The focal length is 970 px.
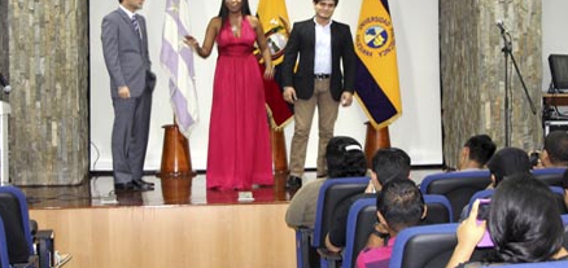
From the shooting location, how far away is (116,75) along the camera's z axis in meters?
7.16

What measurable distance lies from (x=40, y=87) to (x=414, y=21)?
3756mm

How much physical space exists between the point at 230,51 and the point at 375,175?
354 cm

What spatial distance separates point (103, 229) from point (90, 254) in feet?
0.56

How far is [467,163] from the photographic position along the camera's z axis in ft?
15.9

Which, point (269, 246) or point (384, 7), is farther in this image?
point (384, 7)

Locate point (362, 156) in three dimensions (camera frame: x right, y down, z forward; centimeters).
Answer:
(37, 10, 460)

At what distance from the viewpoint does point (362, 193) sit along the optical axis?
417cm

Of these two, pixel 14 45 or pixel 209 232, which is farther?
pixel 14 45

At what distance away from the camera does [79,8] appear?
28.1ft

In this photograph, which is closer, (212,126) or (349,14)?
(212,126)

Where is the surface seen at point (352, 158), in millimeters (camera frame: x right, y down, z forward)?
(321, 116, 4572)

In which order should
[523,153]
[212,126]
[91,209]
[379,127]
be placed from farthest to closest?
[379,127]
[212,126]
[91,209]
[523,153]

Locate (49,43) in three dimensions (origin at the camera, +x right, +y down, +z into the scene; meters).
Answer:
(-1.98, -0.77, 8.27)

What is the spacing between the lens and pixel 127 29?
7245mm

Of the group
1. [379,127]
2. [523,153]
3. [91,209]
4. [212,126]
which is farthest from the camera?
[379,127]

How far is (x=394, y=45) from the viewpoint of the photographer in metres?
9.06

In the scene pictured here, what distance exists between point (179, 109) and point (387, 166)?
4.56 metres

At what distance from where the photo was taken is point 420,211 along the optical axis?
10.1 feet

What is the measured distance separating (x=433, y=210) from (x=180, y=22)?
17.7 feet

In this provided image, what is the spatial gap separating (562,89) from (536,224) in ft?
24.6

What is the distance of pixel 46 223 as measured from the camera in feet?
20.1

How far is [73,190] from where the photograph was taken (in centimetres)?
762
